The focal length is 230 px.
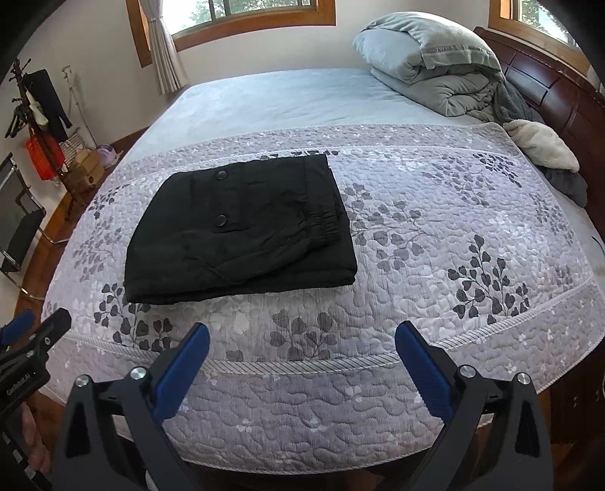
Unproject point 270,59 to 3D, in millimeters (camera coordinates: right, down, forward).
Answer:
(-256, -1578, 1349)

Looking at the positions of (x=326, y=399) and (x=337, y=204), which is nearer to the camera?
(x=326, y=399)

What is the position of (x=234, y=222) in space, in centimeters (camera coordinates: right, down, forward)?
(-9.0, -4.6, 29.9)

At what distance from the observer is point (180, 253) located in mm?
271

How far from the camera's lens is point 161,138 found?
0.703 meters

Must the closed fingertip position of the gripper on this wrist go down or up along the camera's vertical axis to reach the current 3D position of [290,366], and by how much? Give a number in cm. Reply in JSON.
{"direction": "down", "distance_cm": 9.9}

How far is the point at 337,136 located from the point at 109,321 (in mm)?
684

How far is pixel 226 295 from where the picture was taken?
0.314 m

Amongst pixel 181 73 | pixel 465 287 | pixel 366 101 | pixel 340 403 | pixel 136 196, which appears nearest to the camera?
pixel 340 403

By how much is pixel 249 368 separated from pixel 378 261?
0.766ft

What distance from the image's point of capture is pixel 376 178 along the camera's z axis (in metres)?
0.447

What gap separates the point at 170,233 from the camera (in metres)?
0.293

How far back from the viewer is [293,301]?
1.007ft

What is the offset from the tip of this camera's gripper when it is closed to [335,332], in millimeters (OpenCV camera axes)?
(42, 61, 156)

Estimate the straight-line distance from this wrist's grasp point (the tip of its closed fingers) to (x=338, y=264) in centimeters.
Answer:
16.9

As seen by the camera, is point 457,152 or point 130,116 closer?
point 457,152

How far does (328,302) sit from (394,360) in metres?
0.119

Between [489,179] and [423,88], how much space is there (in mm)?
550

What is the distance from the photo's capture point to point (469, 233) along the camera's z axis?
13.50 inches

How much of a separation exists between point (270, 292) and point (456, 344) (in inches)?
10.87

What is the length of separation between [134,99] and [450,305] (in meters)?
2.677

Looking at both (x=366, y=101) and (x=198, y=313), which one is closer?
(x=198, y=313)

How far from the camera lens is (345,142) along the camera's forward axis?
0.551 meters

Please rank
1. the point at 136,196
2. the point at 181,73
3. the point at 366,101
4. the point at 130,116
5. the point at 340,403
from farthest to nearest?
the point at 130,116 → the point at 181,73 → the point at 366,101 → the point at 136,196 → the point at 340,403

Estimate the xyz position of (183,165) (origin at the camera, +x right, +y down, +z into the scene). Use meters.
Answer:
(-0.325, -0.250, 0.544)

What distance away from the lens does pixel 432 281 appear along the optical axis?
0.307 meters

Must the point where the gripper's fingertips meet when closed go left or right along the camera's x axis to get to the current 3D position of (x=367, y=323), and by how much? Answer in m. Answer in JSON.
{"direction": "right", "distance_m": 0.085}
